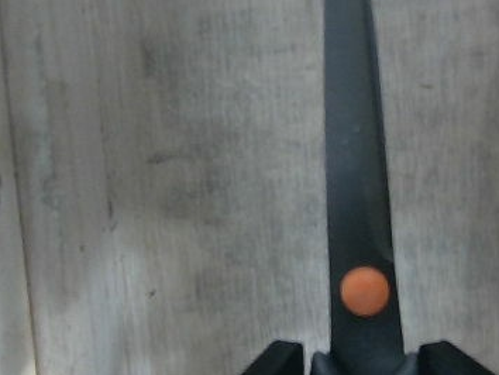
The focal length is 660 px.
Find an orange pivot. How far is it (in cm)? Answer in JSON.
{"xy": [364, 285], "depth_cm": 13.9}
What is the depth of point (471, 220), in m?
0.20
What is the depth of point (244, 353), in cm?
20.7
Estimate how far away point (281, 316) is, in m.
0.21
